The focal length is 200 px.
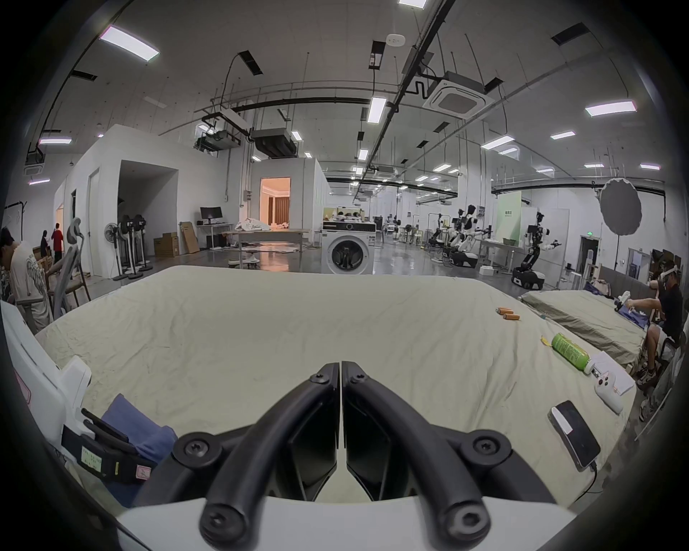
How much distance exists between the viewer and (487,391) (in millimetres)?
293

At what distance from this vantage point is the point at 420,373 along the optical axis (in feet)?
1.203

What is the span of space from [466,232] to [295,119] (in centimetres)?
756.1

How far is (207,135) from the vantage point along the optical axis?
13.278 ft

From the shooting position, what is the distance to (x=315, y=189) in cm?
672.6

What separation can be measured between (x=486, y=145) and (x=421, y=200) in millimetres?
3823

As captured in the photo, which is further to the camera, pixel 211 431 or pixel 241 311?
pixel 241 311

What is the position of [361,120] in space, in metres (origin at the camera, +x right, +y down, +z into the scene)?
(0.679, -6.221, 6.612)

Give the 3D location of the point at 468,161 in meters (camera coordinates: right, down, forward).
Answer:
(4.269, -3.970, 5.476)

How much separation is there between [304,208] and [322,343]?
6767mm

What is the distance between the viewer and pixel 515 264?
394.1 centimetres

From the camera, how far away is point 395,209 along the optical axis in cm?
782.4

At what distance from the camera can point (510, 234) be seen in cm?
395.3

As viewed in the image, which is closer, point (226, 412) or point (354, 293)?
point (226, 412)

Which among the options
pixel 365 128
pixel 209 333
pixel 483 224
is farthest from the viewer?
pixel 365 128

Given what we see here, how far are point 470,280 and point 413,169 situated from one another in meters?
8.545

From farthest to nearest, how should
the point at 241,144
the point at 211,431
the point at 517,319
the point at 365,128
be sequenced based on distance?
the point at 365,128 > the point at 241,144 > the point at 517,319 > the point at 211,431

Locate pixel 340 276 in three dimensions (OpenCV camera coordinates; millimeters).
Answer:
(-21, 1, 1027)

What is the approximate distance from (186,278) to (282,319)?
0.689 meters

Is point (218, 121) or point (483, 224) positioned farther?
point (483, 224)

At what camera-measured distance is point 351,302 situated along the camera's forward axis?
70.7cm

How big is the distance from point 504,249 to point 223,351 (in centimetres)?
636.0

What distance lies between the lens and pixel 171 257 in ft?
12.974
